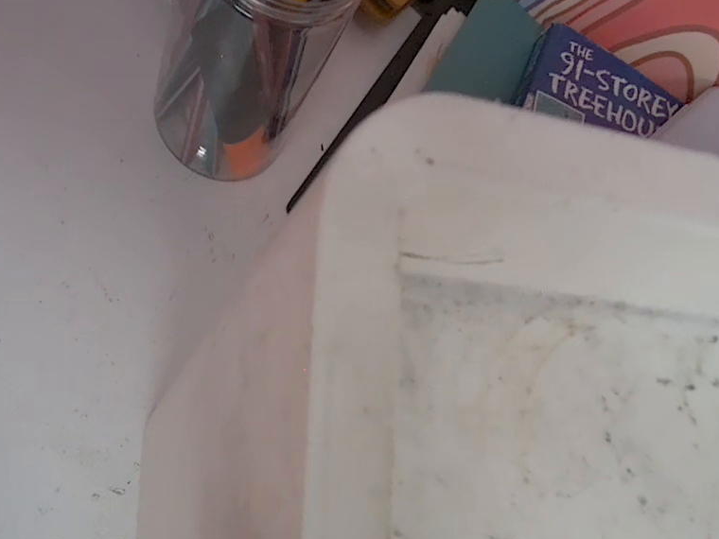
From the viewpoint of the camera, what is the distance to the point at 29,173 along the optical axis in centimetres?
35.2

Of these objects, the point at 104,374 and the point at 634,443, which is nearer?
the point at 634,443

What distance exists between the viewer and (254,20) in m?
0.292

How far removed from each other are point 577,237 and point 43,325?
0.962 ft

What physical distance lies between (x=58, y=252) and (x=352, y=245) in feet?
0.979

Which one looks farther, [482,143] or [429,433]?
[429,433]

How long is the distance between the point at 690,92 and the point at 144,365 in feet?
1.399

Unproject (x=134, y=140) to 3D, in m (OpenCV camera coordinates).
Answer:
(-0.139, -0.073, 0.385)

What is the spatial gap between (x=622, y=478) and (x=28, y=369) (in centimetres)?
29.0

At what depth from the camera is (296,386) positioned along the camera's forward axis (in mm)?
97

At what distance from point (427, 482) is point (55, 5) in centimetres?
38.6

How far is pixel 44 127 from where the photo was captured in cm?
36.5

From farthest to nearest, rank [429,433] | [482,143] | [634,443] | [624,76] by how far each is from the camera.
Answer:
[624,76] → [634,443] → [429,433] → [482,143]

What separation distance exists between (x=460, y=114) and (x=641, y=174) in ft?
0.124

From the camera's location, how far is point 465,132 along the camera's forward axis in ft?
0.361

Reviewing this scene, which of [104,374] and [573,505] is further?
[104,374]

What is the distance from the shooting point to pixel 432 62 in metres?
0.482

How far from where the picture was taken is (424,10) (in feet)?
1.698

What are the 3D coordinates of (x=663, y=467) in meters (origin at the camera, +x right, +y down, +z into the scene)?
(0.070, 0.044, 0.155)

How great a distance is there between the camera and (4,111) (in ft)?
1.174

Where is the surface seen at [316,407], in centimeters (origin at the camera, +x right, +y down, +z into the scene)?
(-0.7, 1.9, 9.1)

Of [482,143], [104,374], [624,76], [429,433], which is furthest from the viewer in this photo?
[624,76]

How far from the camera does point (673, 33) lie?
1.607 feet
